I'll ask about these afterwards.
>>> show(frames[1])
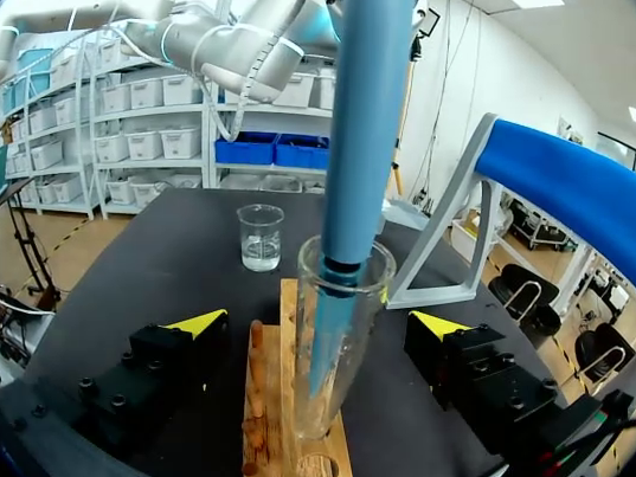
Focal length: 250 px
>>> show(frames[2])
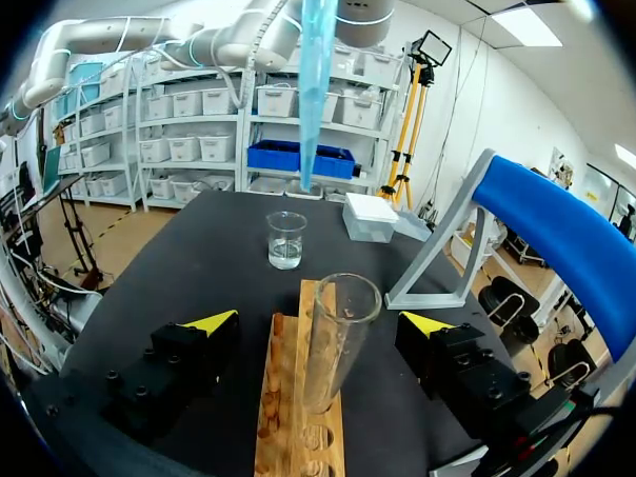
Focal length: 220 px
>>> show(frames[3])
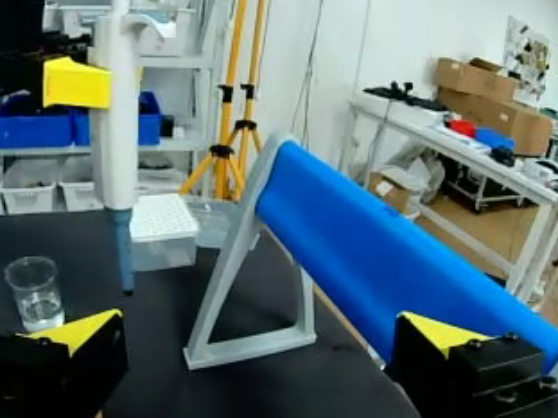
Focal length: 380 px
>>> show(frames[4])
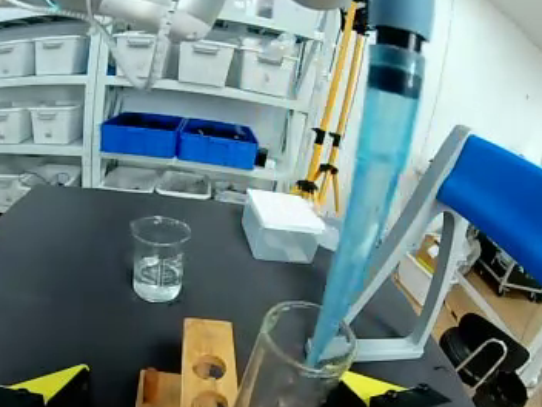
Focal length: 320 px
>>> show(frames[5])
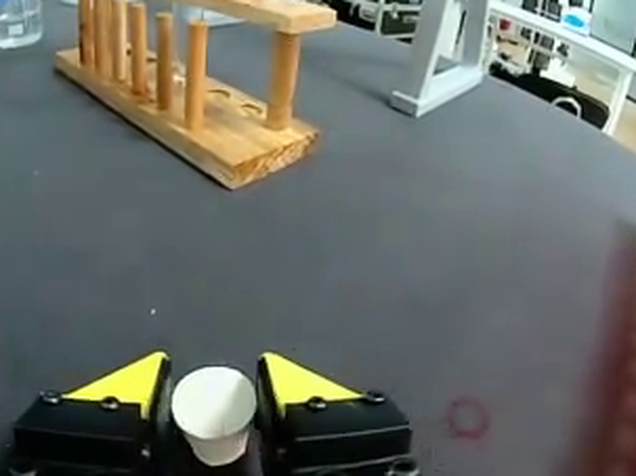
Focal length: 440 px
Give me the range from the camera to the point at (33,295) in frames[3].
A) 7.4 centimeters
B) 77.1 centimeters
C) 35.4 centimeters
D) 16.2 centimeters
C)
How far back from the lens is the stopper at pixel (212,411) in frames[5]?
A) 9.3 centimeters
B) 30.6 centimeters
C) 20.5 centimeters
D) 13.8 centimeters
A)
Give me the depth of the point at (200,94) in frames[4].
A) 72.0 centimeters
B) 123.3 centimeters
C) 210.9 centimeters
C)
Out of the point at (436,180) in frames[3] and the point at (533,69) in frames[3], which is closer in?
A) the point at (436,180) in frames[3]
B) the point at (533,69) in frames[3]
A)
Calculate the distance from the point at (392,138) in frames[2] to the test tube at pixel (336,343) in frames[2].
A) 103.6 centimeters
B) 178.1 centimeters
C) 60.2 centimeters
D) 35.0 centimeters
B)
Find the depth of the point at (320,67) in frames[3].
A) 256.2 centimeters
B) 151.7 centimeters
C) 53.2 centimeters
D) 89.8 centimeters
A)
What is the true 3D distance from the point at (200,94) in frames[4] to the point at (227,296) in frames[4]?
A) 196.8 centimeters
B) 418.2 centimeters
A)
